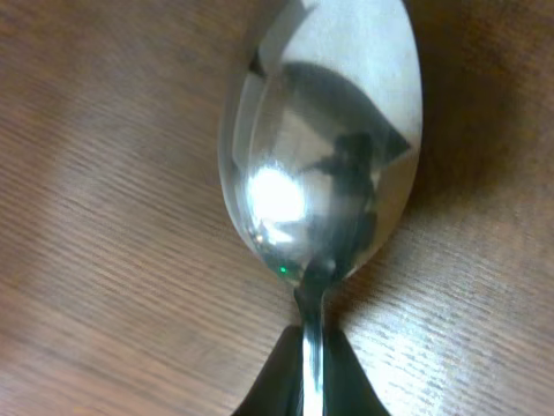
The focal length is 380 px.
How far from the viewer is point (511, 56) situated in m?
0.074

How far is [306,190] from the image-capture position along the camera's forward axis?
72 millimetres

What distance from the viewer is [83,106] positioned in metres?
0.097

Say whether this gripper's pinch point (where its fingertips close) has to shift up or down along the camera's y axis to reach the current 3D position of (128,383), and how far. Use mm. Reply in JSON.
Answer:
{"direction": "down", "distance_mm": 20}

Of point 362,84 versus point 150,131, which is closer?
point 362,84

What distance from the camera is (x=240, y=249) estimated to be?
0.099 metres

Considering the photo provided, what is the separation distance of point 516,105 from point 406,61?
0.030 m

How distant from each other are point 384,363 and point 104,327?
0.271 feet

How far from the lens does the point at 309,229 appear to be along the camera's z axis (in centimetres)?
7.4

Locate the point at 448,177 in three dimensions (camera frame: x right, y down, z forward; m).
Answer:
(0.040, -0.007, 0.083)

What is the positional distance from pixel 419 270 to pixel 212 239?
0.054 m

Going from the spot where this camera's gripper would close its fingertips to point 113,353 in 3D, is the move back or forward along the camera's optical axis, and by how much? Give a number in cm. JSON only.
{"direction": "forward", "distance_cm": 2.4}

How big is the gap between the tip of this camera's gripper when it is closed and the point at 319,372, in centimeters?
0.9

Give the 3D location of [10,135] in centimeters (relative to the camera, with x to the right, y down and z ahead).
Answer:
(-6.9, -1.9, 10.4)

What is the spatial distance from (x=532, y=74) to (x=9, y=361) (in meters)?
0.169

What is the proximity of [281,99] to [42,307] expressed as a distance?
0.100m

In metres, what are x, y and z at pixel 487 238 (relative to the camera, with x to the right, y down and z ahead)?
(0.050, 0.007, 0.085)

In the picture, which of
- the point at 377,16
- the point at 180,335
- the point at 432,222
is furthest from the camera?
the point at 180,335

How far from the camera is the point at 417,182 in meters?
0.085

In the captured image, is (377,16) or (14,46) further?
(14,46)

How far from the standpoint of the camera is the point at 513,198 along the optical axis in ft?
0.267

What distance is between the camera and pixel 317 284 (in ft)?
0.261

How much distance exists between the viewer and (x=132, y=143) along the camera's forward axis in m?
0.097

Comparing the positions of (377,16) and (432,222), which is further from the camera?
(432,222)

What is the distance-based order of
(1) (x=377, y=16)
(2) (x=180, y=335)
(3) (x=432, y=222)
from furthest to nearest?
(2) (x=180, y=335)
(3) (x=432, y=222)
(1) (x=377, y=16)

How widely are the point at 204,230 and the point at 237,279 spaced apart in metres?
0.016

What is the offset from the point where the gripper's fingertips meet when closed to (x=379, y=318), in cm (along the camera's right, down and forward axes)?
(1.9, -0.5, 0.2)
